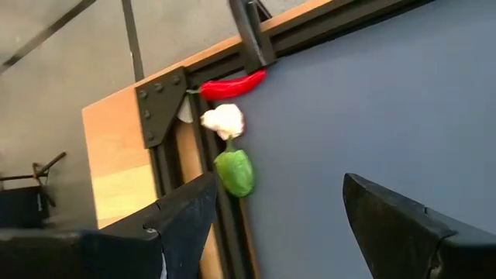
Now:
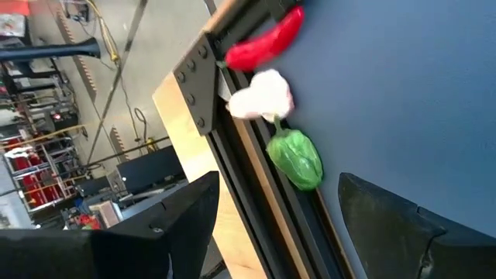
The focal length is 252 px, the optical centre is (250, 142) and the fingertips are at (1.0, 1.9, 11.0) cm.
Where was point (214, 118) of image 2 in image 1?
[165, 134]
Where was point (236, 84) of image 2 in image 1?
[199, 109]
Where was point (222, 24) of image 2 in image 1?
[199, 65]
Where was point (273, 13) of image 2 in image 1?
[246, 69]
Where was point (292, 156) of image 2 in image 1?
[236, 167]
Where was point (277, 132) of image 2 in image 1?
[227, 148]
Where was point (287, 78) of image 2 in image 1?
[242, 112]
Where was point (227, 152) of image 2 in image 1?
[168, 165]
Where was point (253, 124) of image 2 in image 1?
[204, 141]
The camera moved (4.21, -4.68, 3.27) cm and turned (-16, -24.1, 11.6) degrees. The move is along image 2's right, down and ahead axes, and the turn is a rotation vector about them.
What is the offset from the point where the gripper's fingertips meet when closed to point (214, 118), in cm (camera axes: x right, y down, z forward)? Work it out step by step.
Same point in image 1: (165, 134)
Lens distortion: small
Without the rotation = (165, 134) rotated by (16, 24.1, -11.6) degrees = (266, 69)
Disparity in x = 266 - 214 = 52 px
Pixels from centre = 266 - 250 = 16 px
Depth = (focal length × move right - pixels from centre × move ahead) / disparity = (252 × 4.21 - 16 × 3.27) / 52 = (1060.92 - 52.32) / 52 = 1008.6 / 52 = 19.4 cm
Right of the camera = (x - centre x) × depth / focal length = (214 - 250) × 19.4 / 252 = -2.8 cm
Down from the camera = (y - centre y) × depth / focal length = (118 - 142) × 19.4 / 252 = -1.8 cm
From the fingertips = (right, down, depth) - fingertips = (-2.8, -1.8, 19.4) - (1.0, 1.9, 11.0) = (-3.8, -3.7, 8.4) cm
Would the fingertips close on that exact spot? no
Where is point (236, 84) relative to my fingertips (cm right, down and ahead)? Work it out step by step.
Same point in image 1: (199, 109)
Lens distortion: small
Without the rotation = (199, 109) rotated by (16, 24.1, -11.6) degrees = (293, 33)
Disparity in x = 293 - 236 = 57 px
Pixels from centre = 293 - 250 = 43 px
Depth = (focal length × move right - pixels from centre × move ahead) / disparity = (252 × 4.21 - 43 × 3.27) / 57 = (1060.92 - 140.61) / 57 = 920.31 / 57 = 16.1 cm
Right of the camera = (x - centre x) × depth / focal length = (236 - 250) × 16.1 / 252 = -0.9 cm
Down from the camera = (y - centre y) × depth / focal length = (84 - 142) × 16.1 / 252 = -3.7 cm
From the fingertips = (right, down, depth) - fingertips = (-0.9, -3.7, 16.1) - (1.0, 1.9, 11.0) = (-1.9, -5.6, 5.1) cm
Would the fingertips close on that exact spot? no
